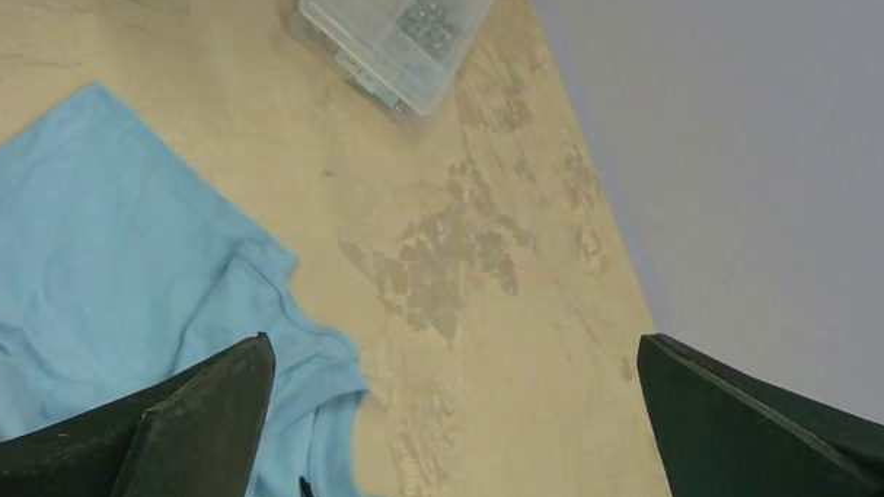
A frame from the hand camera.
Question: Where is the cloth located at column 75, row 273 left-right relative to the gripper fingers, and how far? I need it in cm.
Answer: left: 21.2 cm

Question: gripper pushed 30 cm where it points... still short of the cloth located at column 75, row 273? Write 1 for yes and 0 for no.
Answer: 0

